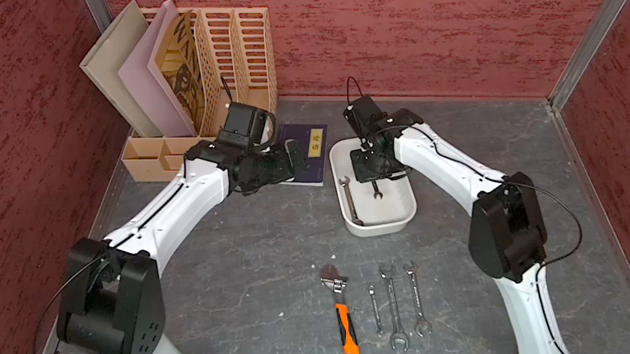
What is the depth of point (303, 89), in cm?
125.4
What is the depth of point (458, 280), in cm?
90.8
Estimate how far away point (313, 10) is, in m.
1.05
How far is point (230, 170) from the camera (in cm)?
62.0
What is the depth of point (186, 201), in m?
0.54
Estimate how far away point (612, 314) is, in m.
0.87
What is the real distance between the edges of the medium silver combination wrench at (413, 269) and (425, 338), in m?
0.13
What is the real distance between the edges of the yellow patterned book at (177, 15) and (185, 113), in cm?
22.6
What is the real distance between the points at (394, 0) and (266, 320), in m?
0.75
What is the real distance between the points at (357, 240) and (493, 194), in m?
0.43
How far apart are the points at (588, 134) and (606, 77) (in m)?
0.16
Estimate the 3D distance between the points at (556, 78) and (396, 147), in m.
0.76
